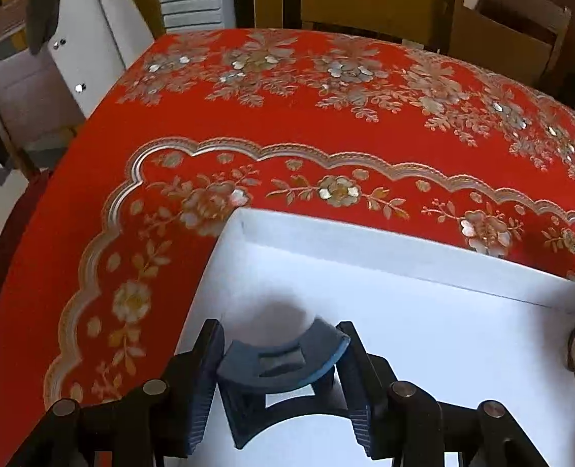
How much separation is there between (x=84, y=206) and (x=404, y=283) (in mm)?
235

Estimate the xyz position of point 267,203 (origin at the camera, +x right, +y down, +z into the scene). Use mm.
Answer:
(-13, -20, 208)

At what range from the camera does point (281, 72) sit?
29.4cm

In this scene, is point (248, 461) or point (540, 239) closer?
point (248, 461)

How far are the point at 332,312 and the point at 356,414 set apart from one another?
95 millimetres

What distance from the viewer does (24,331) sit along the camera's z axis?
0.502 feet

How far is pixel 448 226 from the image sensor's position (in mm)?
205

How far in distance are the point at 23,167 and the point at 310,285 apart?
0.880m

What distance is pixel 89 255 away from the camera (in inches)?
7.27

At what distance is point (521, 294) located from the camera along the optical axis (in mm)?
167

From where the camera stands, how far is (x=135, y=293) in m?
0.173

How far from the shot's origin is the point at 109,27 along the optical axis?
44.4 cm

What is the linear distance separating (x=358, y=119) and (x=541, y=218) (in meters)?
0.192

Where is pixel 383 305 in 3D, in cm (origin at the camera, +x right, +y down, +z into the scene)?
(5.6, 4.1, 17.2)

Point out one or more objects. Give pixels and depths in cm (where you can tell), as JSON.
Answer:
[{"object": "blue bracelet stand", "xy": [279, 373]}, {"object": "white tray", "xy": [408, 269], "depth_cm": 17.3}]

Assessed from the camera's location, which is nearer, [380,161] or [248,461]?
[248,461]

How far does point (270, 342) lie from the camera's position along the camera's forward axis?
16.0 centimetres

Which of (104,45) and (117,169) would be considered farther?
(104,45)
